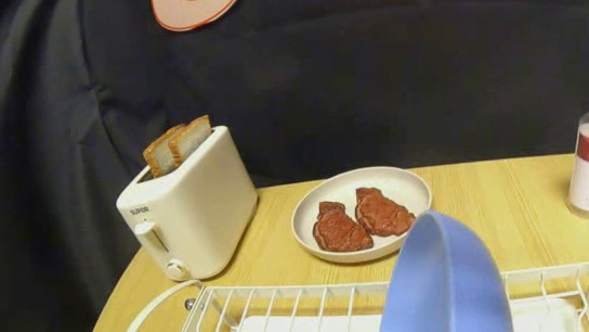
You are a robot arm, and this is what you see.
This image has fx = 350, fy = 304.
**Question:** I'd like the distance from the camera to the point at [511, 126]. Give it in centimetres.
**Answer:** 54.5 centimetres

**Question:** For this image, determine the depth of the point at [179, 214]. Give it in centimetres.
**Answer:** 42.2 centimetres

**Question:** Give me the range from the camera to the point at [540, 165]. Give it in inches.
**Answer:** 18.4 inches

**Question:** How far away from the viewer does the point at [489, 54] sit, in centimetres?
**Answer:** 50.6 centimetres

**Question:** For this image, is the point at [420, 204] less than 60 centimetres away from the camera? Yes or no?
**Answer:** yes

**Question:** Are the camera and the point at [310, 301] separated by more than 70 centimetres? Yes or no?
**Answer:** no

